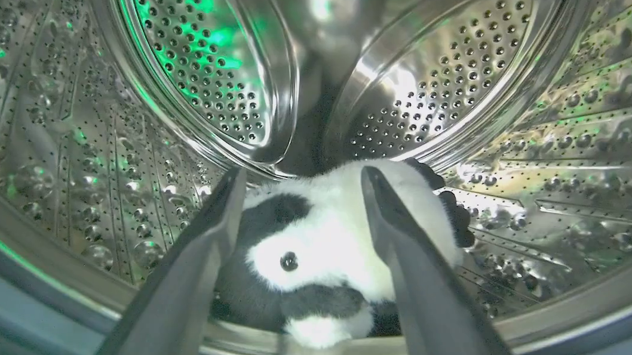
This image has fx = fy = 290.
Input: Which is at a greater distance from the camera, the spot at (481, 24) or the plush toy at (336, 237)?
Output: The spot at (481, 24).
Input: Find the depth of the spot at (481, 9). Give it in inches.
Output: 13.1 inches.
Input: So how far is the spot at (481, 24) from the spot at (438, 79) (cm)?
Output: 7.8 centimetres.
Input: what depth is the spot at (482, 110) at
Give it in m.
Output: 0.379 metres.
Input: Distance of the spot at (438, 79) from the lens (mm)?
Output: 378 millimetres.
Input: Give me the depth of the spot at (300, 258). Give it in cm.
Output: 21.5 centimetres.
